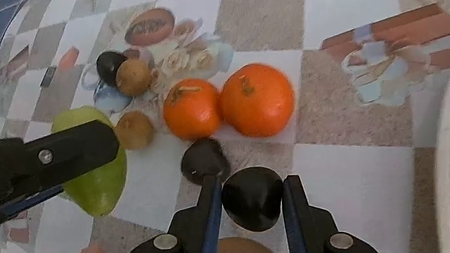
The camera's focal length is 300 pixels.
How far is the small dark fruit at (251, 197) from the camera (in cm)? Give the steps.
Actual size ≈ 2.7 cm
Edges: (247, 230), (256, 166)
Size in the image = sqrt((256 - 247)^2 + (230 - 166)^2) = 65 px
Depth = focal length * actual size / size in the image = 300 * 2.7 / 65 = 12.5 cm
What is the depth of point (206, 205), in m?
0.099
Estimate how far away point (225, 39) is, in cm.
21.1
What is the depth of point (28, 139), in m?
0.245
